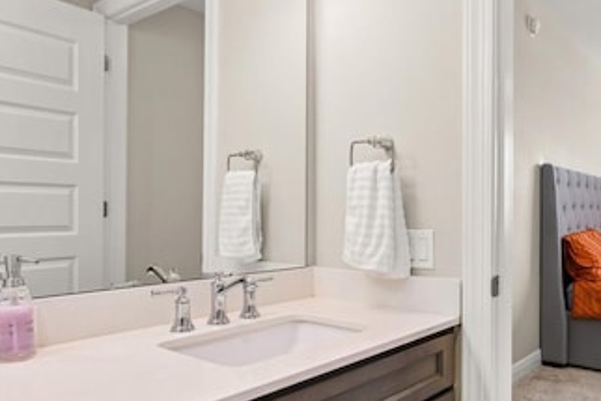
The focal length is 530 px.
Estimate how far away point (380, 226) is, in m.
1.555
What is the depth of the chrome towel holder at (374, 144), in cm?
161.9
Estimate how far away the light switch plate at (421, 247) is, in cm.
155.9
